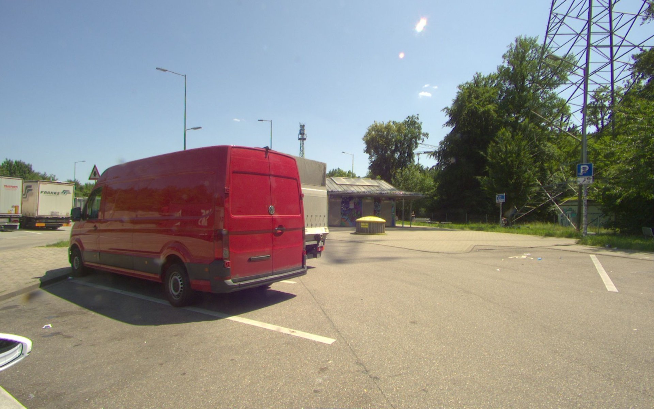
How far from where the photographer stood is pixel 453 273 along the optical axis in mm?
8520

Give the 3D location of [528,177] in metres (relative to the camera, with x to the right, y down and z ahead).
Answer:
(19.14, -3.08, 31.83)

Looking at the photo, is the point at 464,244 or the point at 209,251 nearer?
the point at 209,251

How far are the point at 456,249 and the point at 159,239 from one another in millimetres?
11826

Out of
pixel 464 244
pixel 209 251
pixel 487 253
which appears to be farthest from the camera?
pixel 464 244

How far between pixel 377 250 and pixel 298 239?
838 centimetres

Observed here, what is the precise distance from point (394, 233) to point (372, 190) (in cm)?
743

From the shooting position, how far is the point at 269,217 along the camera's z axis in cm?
547

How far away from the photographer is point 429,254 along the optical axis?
1243cm

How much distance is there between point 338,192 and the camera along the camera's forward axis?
27368 millimetres

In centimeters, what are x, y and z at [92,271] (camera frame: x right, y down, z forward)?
(-616, 152, 876)

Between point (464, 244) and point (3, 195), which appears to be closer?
point (464, 244)

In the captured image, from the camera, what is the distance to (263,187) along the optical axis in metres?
5.44

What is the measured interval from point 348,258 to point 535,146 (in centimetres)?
4914

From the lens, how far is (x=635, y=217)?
24.5m

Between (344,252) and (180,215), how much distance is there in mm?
8428

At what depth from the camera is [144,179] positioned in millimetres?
6322

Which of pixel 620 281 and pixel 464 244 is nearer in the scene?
pixel 620 281

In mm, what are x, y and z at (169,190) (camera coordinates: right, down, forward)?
(-2710, -337, 5729)

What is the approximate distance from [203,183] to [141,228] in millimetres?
1936

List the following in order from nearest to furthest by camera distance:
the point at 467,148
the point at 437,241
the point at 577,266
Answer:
1. the point at 577,266
2. the point at 437,241
3. the point at 467,148

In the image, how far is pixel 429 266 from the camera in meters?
9.71

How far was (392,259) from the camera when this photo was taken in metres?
11.1
